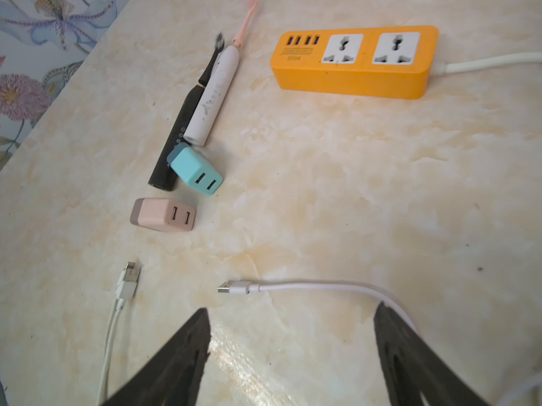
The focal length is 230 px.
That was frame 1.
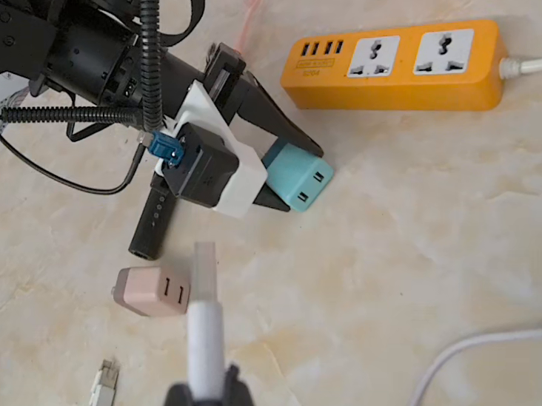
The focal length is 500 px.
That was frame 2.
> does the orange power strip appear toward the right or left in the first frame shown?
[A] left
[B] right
[B] right
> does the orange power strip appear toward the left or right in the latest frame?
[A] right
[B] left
[A] right
